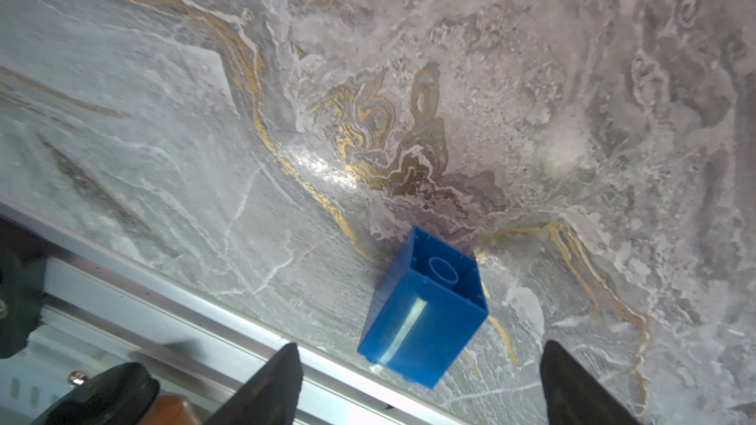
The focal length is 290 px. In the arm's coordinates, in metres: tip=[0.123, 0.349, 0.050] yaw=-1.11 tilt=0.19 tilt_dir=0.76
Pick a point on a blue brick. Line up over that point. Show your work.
Blue brick: at (423, 316)
Going straight down, the gripper lands at: (419, 343)
Offset right in the image ≈ 0.002 m
Offset up in the image ≈ 0.010 m
Image right, in the arm's axes = (cos(yaw), sin(yaw)) = (cos(-1.11), sin(-1.11)) = (0.445, -0.896)
Image up, in the arm's axes = (-sin(yaw), cos(yaw)) = (0.896, 0.445)
Move = offset right · image right + offset up · image up = 0.002 · (0.445, -0.896) + 0.010 · (0.896, 0.445) = (0.010, 0.003) m
Target = tip + move = (0.123, 0.349) + (0.010, 0.003) = (0.133, 0.352) m
Distance to move = √(0.010² + 0.003²) = 0.010 m
Already lined up (within 0.02 m)? 0.010 < 0.02, so yes
